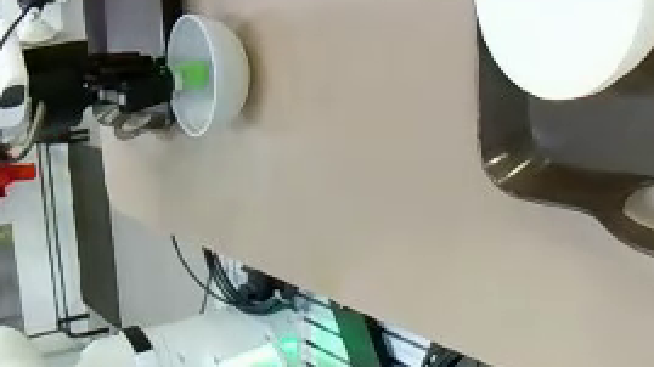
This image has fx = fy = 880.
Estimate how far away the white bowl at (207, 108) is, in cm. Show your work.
True size ≈ 9.9 cm
Opposite edges: (202, 18), (216, 127)
Size in the image = sqrt((216 - 202)^2 + (127 - 18)^2) = 110 px
Distance from the camera = focal length * true size / size in the image = 880 * 9.9 / 110 = 79.2 cm
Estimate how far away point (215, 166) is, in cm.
89.4
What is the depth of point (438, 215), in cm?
60.1
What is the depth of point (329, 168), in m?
0.71
